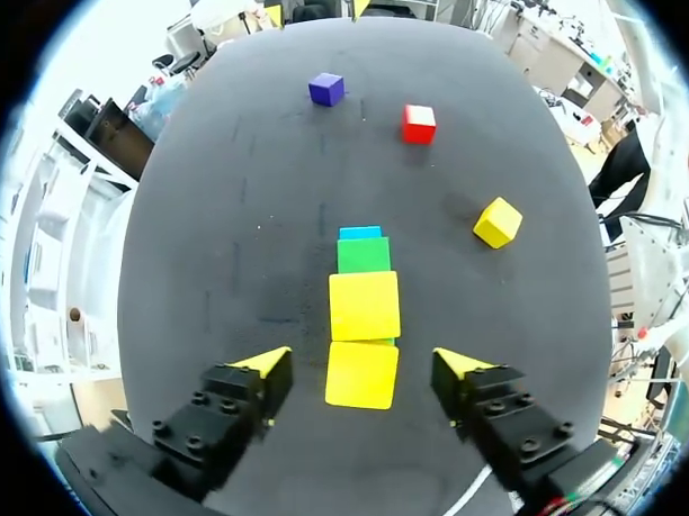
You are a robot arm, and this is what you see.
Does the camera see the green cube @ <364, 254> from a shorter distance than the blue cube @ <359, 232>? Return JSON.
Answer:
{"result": true}
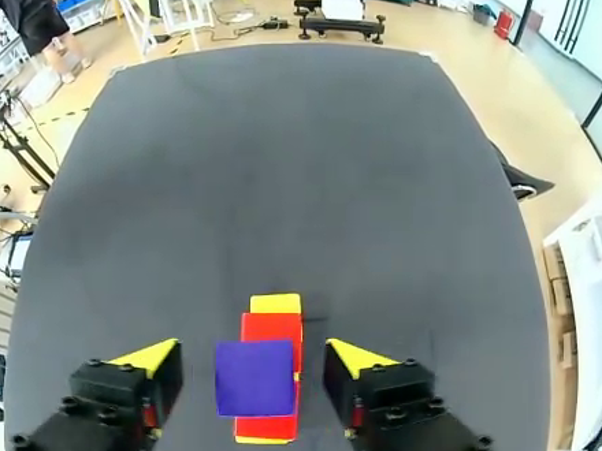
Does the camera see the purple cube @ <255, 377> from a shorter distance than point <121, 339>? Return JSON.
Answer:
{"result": true}
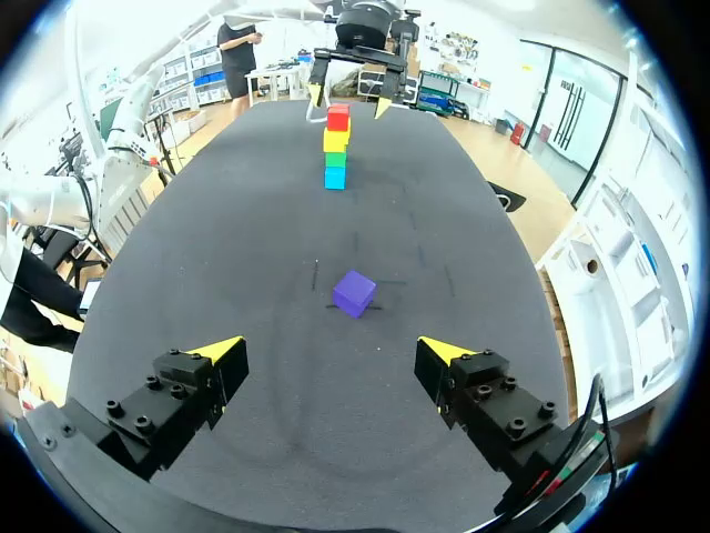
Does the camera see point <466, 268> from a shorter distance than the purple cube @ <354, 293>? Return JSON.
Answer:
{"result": false}
